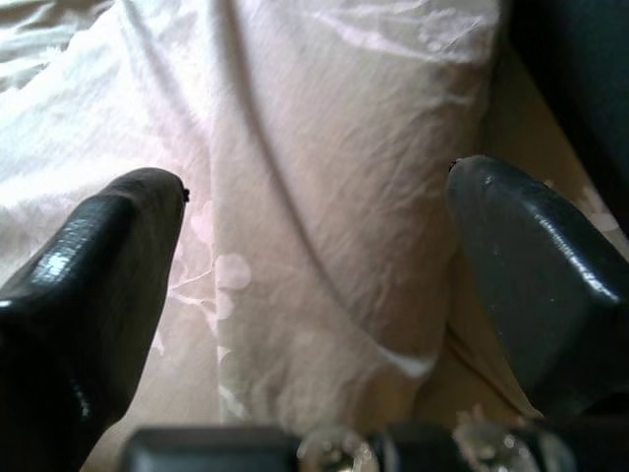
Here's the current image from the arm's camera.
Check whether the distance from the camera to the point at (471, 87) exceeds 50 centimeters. Nope.
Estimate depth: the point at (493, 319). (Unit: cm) 8.2 centimeters.
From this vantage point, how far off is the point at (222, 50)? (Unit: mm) 249 millimeters.
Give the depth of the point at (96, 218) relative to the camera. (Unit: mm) 65 millimeters.
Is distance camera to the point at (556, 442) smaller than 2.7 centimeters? Nope.
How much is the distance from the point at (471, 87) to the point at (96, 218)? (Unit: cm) 22.2 centimeters.
